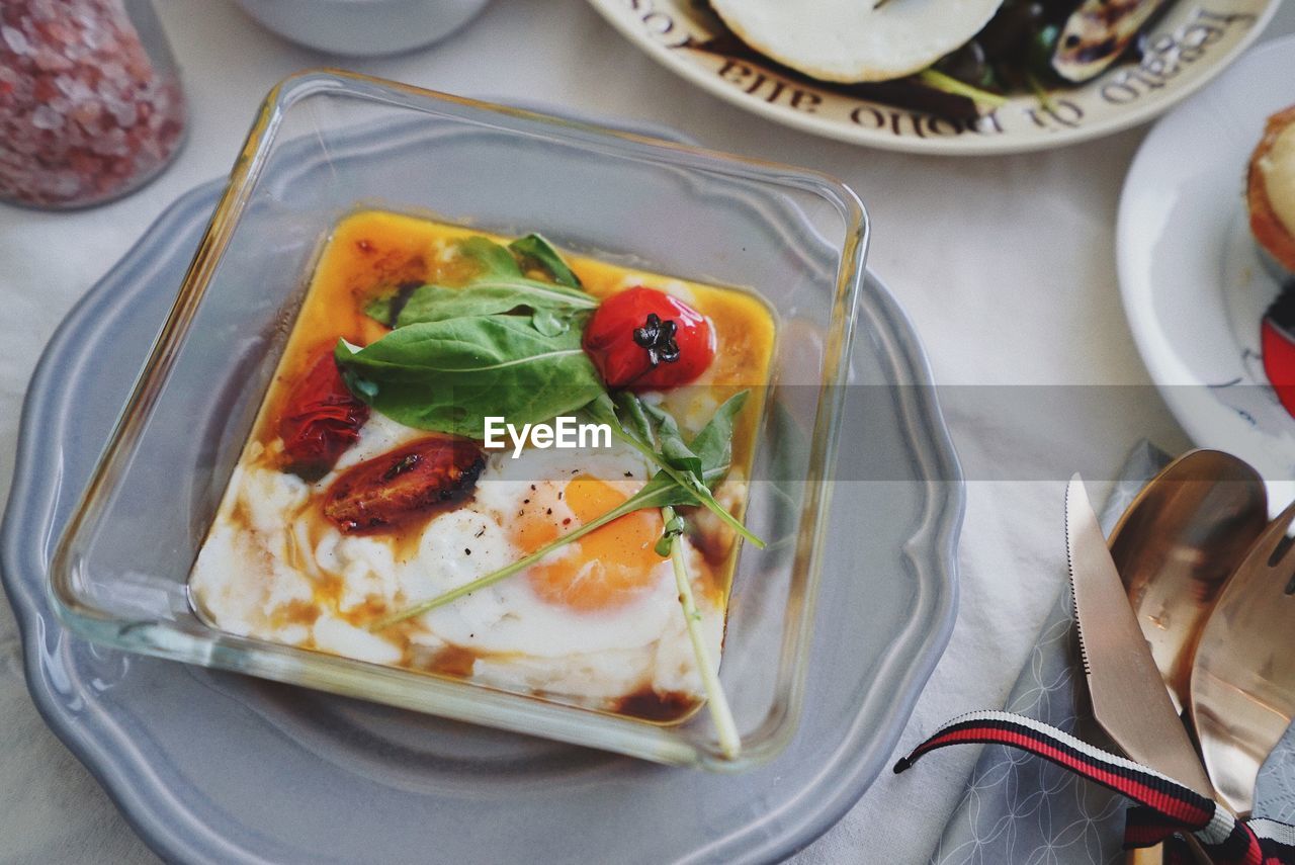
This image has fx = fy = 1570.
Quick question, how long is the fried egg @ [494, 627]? 0.126 m
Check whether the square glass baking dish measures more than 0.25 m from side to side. nope
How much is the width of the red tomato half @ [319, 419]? 0.020 m
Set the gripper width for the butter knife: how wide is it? 0.017 m
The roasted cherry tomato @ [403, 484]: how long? 0.041 m
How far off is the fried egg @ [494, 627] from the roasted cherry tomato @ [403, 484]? 0.042 m
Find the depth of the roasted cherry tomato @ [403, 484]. 0.386 m
